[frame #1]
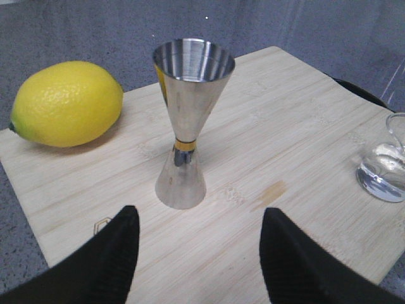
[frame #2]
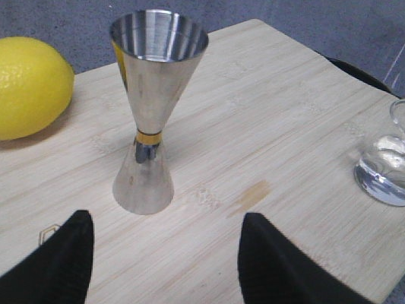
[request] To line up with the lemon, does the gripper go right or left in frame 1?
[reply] Left
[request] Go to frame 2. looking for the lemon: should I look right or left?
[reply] Left
